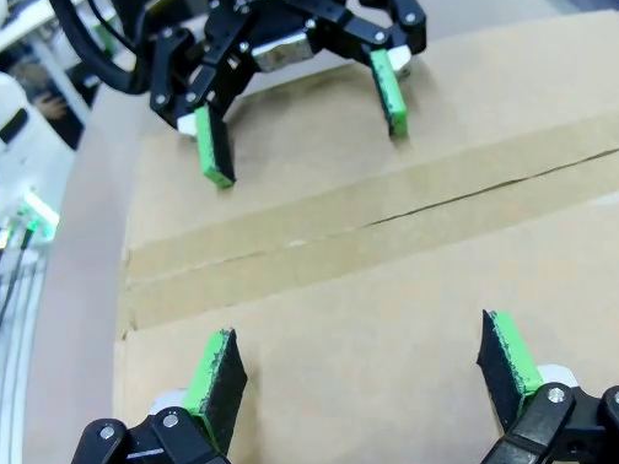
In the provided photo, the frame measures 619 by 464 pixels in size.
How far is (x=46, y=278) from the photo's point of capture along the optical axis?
1.279 feet

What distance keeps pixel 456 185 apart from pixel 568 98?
9.0 centimetres

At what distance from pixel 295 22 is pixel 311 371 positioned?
17.6cm

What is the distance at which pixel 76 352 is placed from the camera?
32.9 centimetres

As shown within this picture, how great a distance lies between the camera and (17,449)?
43.8 cm

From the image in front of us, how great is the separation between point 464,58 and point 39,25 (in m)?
1.69

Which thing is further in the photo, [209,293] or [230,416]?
[209,293]

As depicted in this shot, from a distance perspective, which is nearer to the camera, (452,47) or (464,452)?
(464,452)

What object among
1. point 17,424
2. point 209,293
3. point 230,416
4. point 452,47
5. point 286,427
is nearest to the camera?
point 230,416

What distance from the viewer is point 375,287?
17.5 centimetres

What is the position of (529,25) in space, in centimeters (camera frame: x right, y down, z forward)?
(14.5, -13.9, 25.1)

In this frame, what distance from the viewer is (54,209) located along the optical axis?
24.15 inches

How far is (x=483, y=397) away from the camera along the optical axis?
0.14 meters

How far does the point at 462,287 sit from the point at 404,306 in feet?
0.08

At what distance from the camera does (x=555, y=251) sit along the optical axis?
0.529 ft

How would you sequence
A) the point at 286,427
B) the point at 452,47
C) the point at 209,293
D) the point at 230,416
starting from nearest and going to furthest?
the point at 230,416
the point at 286,427
the point at 209,293
the point at 452,47

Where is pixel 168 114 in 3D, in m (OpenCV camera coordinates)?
(-0.078, -0.064, 0.231)

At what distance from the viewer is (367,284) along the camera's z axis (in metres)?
0.18

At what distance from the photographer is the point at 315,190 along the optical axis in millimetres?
213

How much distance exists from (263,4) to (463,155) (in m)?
0.14

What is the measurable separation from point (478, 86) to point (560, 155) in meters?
0.07

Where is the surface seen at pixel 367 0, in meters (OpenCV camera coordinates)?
(0.033, -0.139, 0.242)

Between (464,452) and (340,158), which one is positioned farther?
(340,158)
